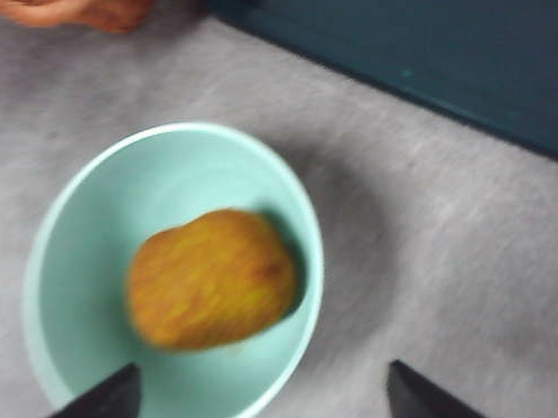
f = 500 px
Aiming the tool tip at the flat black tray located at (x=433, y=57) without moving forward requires seventy-five millimetres right and seventy-three millimetres up.
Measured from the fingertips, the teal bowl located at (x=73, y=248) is one hundred twenty-nine millimetres away.
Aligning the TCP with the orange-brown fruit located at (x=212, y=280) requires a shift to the left.
